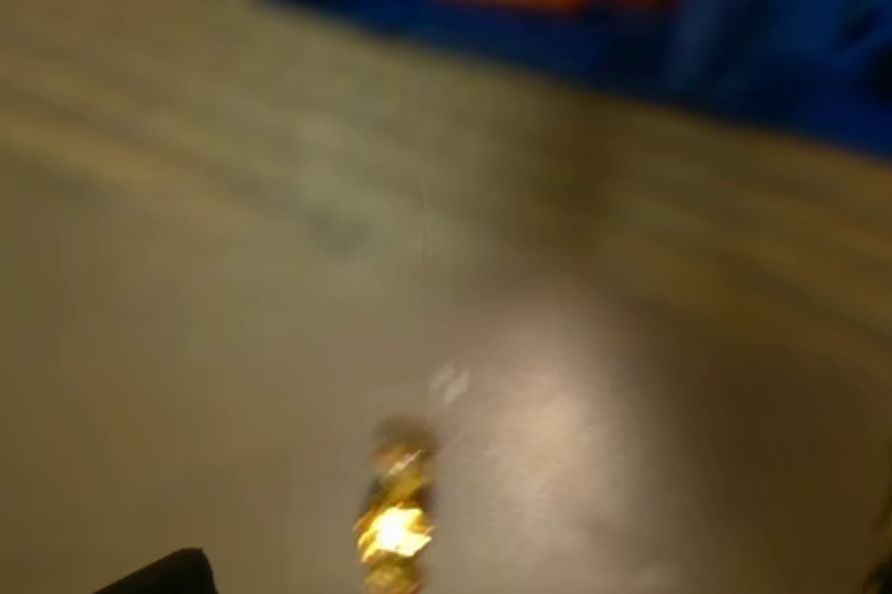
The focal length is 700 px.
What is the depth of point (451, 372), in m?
0.21
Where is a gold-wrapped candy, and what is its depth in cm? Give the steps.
Position in the image: (393, 527)
Edges: (364, 514), (428, 516)
Apparent size = √((428 - 364)² + (516 - 514)²) = 64 px
True size ≈ 2.0 cm
Depth = focal length · true size / apparent size = 700 · 2.0 / 64 = 21.9 cm
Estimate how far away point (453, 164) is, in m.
0.20
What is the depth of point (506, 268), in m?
0.21
